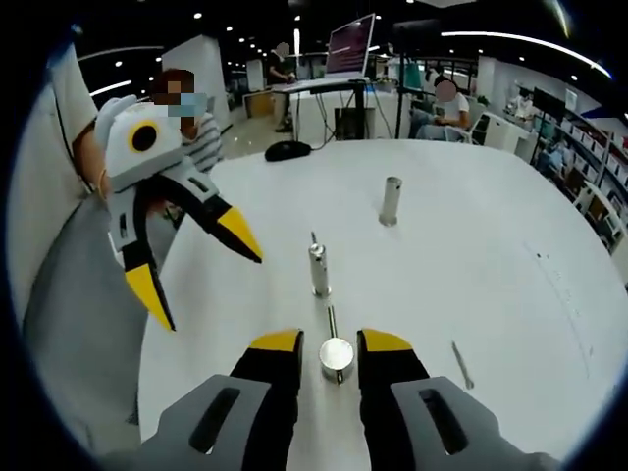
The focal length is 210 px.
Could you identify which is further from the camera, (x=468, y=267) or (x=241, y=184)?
(x=241, y=184)

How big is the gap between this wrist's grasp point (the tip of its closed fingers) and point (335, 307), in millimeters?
67

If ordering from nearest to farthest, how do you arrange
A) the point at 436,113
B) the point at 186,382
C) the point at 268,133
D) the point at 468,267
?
1. the point at 186,382
2. the point at 468,267
3. the point at 436,113
4. the point at 268,133

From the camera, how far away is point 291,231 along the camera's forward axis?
273 millimetres

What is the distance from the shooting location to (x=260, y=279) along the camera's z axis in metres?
0.220

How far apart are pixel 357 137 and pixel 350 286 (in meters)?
0.765

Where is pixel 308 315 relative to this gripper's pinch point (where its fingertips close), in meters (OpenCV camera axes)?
(-0.019, 0.010, 0.062)

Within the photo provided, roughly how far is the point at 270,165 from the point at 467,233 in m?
0.408

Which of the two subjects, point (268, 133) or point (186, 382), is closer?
point (186, 382)

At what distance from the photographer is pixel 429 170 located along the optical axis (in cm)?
39.1

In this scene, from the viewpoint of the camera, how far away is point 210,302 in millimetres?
198

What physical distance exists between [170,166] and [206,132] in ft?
2.376

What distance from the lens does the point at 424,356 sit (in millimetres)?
148

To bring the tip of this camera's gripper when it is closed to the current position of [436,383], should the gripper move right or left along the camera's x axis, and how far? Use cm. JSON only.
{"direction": "right", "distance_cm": 3.1}

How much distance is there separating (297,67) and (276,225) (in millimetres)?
5059

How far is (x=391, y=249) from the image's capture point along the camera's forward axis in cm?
24.1

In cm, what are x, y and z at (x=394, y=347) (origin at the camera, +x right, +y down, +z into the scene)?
(3.0, 4.5, 7.5)

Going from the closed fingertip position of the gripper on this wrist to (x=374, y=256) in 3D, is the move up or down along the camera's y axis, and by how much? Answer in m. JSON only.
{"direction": "up", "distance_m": 0.042}

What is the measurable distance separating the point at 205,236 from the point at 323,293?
0.202 m

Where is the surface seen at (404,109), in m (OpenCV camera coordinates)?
(0.779, -1.264, 1.626)

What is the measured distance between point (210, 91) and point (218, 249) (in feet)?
14.162

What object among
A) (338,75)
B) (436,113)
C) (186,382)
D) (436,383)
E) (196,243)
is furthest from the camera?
(436,113)

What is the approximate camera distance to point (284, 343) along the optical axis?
8.8 centimetres

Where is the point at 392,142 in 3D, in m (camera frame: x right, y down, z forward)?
(0.191, -0.270, 0.515)

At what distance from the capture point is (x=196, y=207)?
14.6 centimetres

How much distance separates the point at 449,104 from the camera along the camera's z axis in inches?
55.06

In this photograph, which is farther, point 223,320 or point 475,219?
point 475,219
